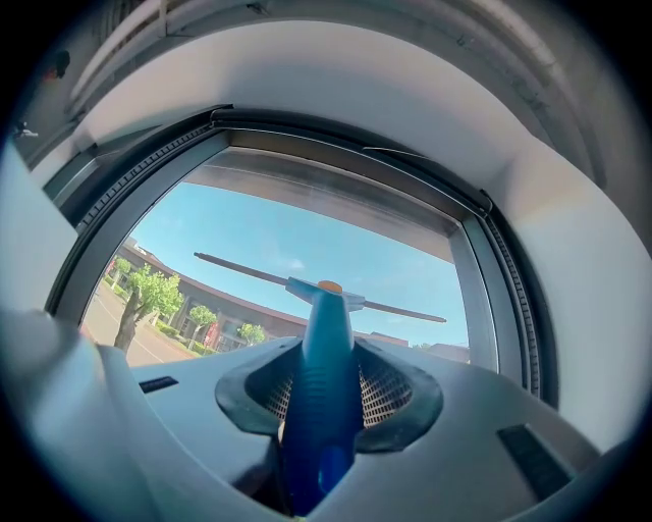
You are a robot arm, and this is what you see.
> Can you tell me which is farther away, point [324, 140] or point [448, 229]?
Point [448, 229]
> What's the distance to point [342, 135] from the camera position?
276 millimetres
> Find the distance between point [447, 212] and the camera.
393 millimetres
